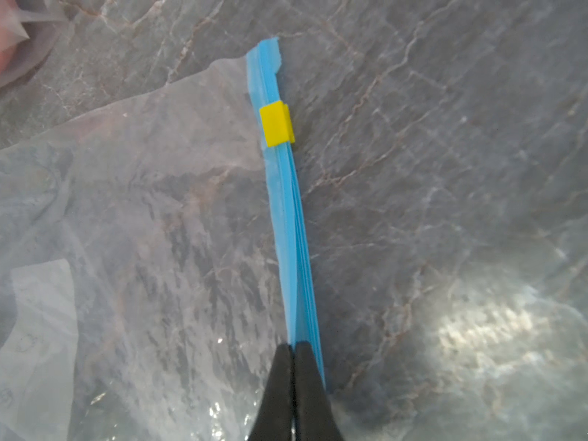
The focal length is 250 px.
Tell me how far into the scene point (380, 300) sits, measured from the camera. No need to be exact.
9 centimeters

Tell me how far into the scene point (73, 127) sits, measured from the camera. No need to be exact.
13 centimeters

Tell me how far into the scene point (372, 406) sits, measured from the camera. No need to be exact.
10 centimeters

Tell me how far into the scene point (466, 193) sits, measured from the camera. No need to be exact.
9 centimeters

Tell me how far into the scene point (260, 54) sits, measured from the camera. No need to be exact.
10 centimeters

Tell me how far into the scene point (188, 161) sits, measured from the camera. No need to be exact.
11 centimeters

